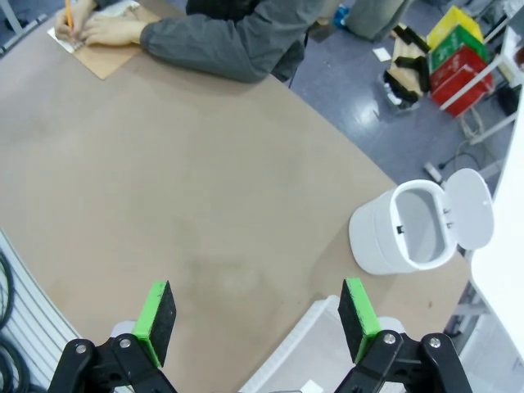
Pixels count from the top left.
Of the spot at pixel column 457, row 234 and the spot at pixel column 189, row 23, the spot at pixel column 457, row 234 is higher.
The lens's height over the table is 47.6 cm.
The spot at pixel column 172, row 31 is 7.8 cm above the table.
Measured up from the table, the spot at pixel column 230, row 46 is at 8.9 cm.
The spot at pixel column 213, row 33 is 8.8 cm above the table.
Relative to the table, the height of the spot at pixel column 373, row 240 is 8.5 cm.
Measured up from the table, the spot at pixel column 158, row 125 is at 0.0 cm.
